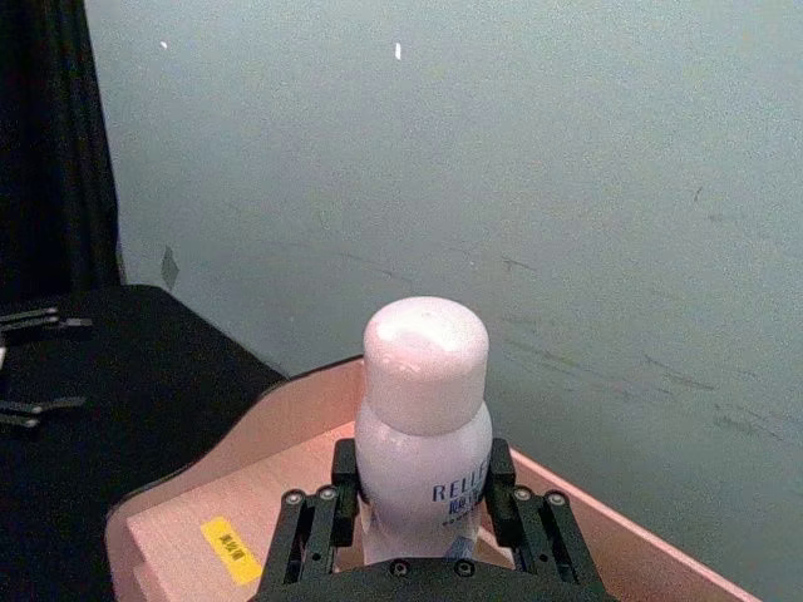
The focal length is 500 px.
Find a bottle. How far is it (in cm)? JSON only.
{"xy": [425, 415], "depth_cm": 12.3}
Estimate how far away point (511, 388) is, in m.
0.384
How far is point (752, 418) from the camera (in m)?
0.274
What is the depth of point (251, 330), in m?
0.658
